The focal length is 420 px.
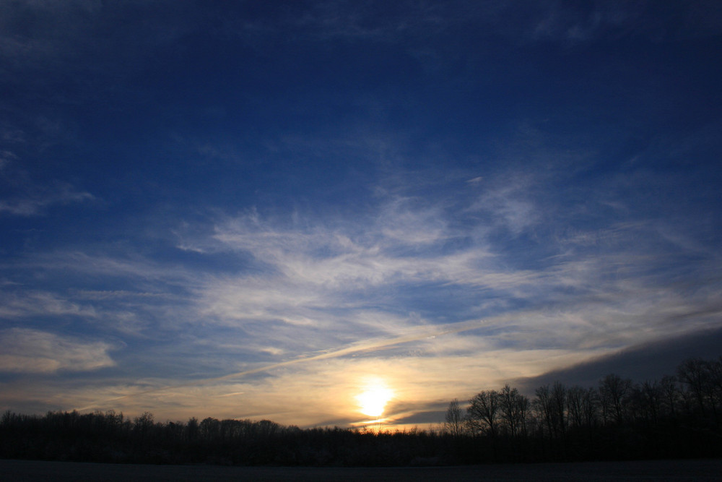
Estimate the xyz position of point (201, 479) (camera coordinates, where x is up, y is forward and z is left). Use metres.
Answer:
(-32.01, 56.28, 21.39)

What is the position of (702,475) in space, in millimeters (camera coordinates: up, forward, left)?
(-27952, 49906, -40723)

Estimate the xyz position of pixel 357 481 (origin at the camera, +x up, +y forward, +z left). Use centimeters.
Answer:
(-3067, 5344, 51)

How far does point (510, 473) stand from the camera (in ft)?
224

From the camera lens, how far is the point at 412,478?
211 feet

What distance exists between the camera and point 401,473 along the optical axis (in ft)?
258

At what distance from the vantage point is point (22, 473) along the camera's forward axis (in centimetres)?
5812

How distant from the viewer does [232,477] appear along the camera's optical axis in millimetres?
62406

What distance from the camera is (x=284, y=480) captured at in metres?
53.6

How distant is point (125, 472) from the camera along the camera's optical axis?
7194 cm

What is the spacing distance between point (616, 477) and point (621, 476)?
199 centimetres

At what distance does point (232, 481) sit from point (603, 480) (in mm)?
44840

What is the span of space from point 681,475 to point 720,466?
2091 cm

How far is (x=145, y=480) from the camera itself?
52.2 meters

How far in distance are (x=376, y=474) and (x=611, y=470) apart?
38.9m

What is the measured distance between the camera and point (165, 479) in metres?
55.7
